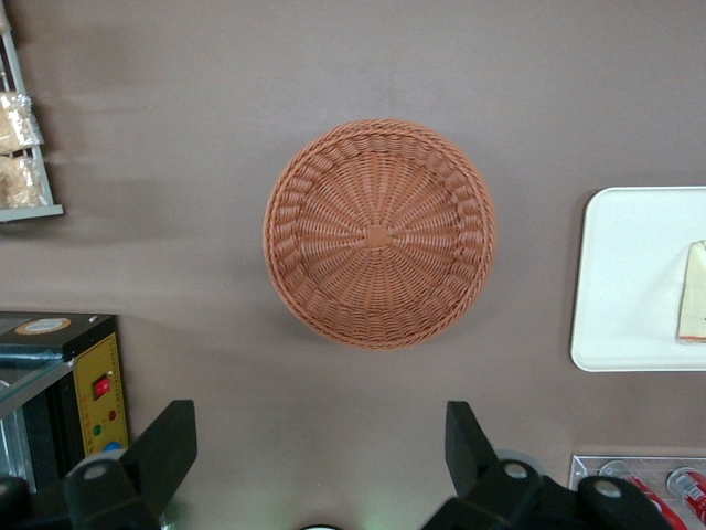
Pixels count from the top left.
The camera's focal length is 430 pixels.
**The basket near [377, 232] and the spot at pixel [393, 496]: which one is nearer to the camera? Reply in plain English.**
Out of the basket near [377, 232] and the spot at pixel [393, 496], closest to the camera is the basket near [377, 232].

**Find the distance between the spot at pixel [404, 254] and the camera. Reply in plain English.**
The spot at pixel [404, 254] has a depth from the camera of 23.0 inches.

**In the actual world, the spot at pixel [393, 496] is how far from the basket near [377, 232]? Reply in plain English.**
The straight-line distance between the spot at pixel [393, 496] and the basket near [377, 232] is 17.0 inches.

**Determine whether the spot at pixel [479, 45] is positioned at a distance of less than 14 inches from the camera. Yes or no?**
No.

